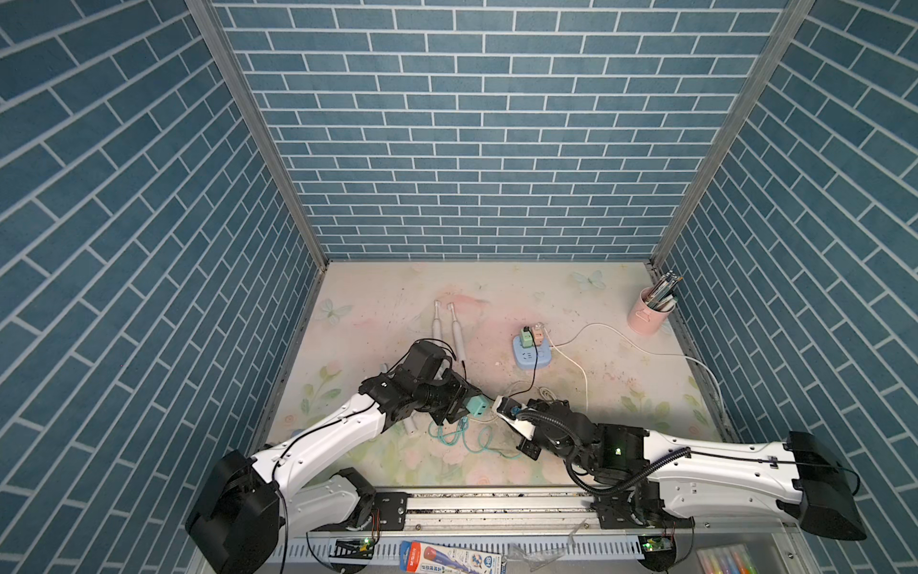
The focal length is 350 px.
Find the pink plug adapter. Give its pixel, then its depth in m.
(538, 329), 0.961 m
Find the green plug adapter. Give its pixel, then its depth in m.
(526, 341), 0.949 m
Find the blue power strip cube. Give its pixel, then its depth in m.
(525, 357), 0.966 m
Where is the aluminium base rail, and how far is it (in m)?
(527, 525), 0.742 m
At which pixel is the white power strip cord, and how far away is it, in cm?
(634, 340), 103.6 cm
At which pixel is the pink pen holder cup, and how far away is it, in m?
(651, 307), 1.001 m
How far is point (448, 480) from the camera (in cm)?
79.8
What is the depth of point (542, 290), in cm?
115.4
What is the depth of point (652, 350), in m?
1.021
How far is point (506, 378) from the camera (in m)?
0.957
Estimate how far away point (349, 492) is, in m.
0.620
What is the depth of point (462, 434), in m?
0.864
